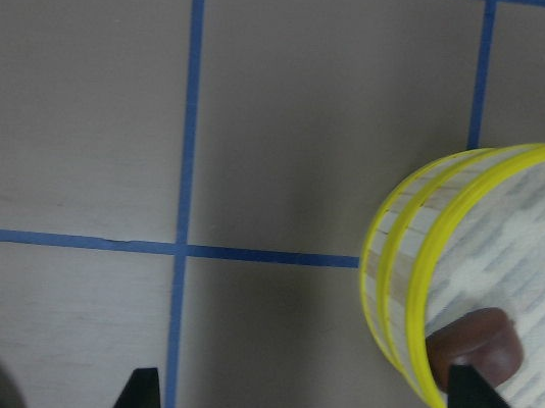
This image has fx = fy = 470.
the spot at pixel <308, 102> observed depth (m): 0.40
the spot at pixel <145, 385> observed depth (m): 0.13
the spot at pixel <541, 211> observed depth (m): 0.33
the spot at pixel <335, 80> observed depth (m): 0.40
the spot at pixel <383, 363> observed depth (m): 0.42
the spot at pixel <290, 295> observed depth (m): 0.41
